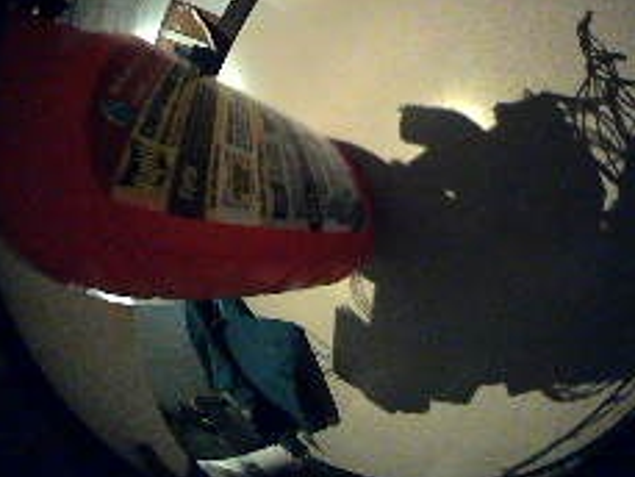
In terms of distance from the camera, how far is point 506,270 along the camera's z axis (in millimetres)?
71

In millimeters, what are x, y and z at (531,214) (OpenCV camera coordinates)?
(85, -1, 59)

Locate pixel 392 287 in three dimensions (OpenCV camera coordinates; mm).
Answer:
(41, 29, 117)

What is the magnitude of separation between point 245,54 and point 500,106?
408 millimetres

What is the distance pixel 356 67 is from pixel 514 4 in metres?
0.111

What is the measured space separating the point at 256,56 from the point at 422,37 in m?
0.276

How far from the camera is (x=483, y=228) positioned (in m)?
0.075

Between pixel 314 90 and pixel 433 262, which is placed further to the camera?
pixel 314 90

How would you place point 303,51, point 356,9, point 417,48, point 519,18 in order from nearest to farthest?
point 519,18 → point 417,48 → point 356,9 → point 303,51

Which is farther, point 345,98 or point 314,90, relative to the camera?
point 314,90

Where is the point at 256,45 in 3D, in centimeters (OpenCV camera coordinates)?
(-11.8, -29.1, 23.5)

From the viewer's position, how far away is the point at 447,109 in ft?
0.240

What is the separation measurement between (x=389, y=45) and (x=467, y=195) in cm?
10.5

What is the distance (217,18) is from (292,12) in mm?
5940

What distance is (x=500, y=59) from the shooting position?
0.045 m

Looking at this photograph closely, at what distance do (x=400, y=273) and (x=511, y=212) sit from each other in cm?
6.4

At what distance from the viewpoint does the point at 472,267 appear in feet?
0.270

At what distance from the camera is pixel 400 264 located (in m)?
0.111

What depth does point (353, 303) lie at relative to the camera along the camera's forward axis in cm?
14.2

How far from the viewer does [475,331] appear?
8.6cm

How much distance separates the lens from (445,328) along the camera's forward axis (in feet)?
0.320

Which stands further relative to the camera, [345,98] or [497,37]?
[345,98]

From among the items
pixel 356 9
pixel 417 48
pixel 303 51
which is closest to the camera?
pixel 417 48
